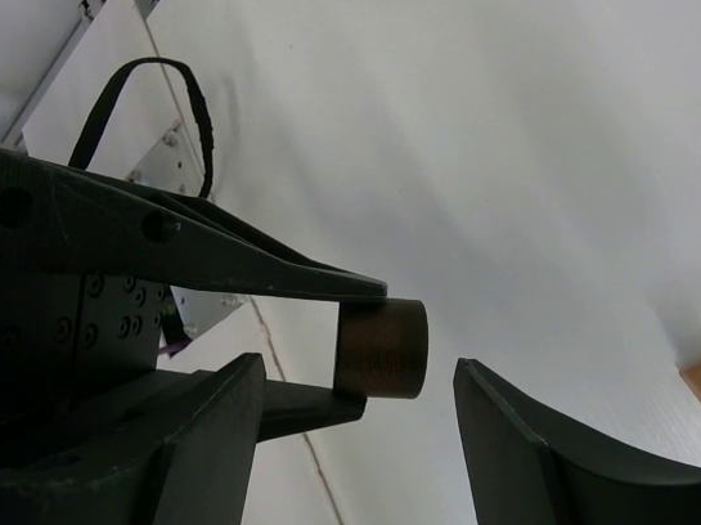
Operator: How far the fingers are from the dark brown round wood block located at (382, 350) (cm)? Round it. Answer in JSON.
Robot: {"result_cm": 2}
